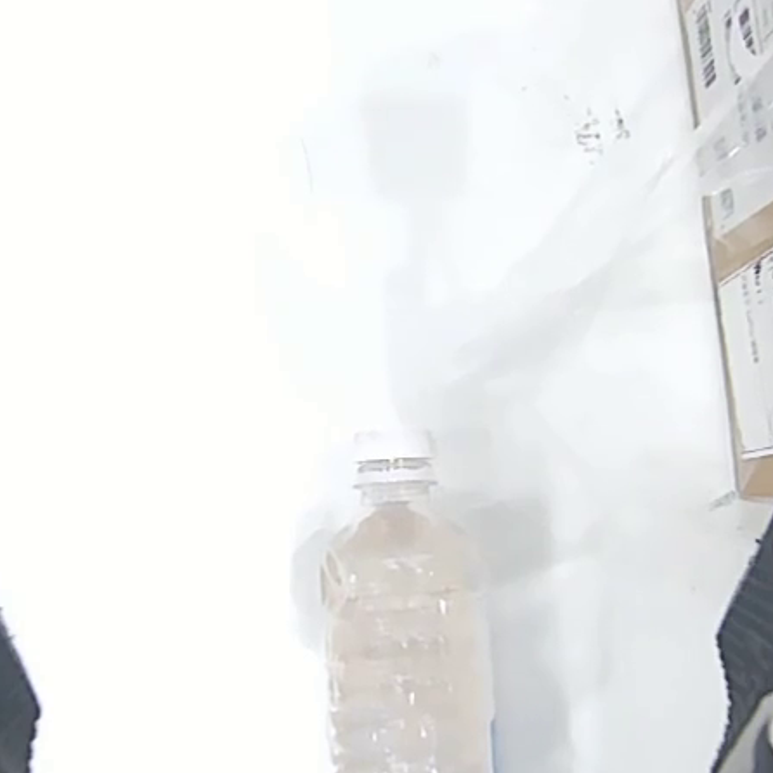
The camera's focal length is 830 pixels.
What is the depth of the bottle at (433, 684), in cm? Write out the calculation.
True span ≈ 5.7 cm
Edges: (330, 689), (491, 682)
Span in the image = √((491 − 330)² + (689 − 682)²) = 161 px
Depth = focal length × true span ÷ span in the image = 830 × 5.7 ÷ 161 = 29.4 cm
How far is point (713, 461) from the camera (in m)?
0.355
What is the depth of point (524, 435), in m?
0.351
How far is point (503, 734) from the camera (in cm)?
34.7
